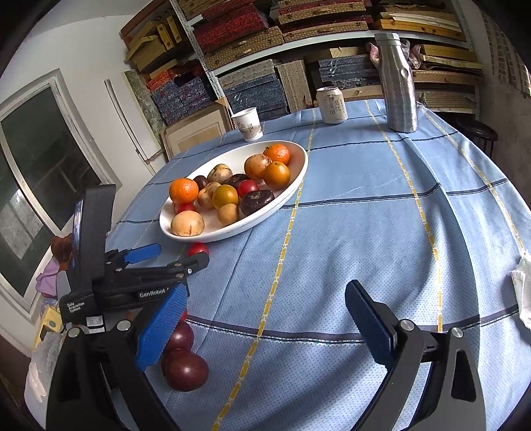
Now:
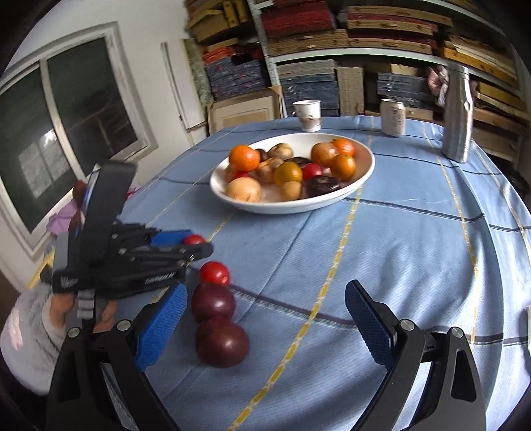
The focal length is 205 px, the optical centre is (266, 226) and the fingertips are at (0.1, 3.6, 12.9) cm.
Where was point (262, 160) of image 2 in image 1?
[200, 188]
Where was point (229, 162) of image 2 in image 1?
[171, 198]
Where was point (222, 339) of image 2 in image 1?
[186, 367]
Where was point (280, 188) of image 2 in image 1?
[218, 213]
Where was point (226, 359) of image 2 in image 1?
[192, 383]
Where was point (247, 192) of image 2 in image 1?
[188, 225]
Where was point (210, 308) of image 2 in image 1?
[172, 341]
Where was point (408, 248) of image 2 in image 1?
[352, 245]
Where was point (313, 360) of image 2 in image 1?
[264, 375]
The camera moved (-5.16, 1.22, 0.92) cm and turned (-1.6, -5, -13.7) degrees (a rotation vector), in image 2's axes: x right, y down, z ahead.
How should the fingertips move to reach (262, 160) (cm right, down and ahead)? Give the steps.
In image 1: (200, 188)
Lens distortion: small
Corrected for the turn = (200, 188) rotated by (1.6, 5, 13.7) degrees = (230, 171)
Parallax in x = 230 - 262 = -32 px
Pixels from centre = 230 - 266 = -36 px
Depth = (focal length * move right - pixels from centre * move ahead) / parallax = (205 * (-5.16) - (-36) * 0.92) / (-32) = (-1057.8 - (-33.12)) / (-32) = -1024.68 / (-32) = 32.0 cm
Right of the camera ≈ -0.8 cm
Down from the camera ≈ -10.5 cm
Offset = (right, down, depth) - fingertips = (-0.8, -10.5, 32.0) - (0.1, 3.6, 12.9) = (-0.9, -14.1, 19.1) cm
Between the fingers? no
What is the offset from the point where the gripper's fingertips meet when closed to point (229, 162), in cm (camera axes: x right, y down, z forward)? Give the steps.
In image 1: (171, 198)
Lens distortion: too large to triangulate
Estimated depth ≈ 28.8 cm
Right of the camera ≈ -5.5 cm
Down from the camera ≈ -9.4 cm
Offset = (right, down, depth) - fingertips = (-5.5, -9.4, 28.8) - (0.1, 3.6, 12.9) = (-5.6, -13.0, 15.9) cm
Between the fingers? no
